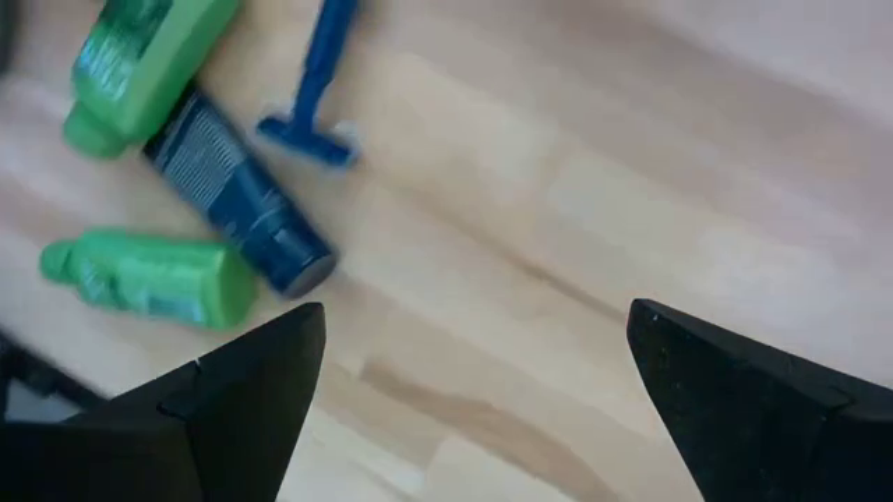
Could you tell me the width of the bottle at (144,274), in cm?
3.3
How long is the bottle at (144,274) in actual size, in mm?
102
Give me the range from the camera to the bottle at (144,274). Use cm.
19.0
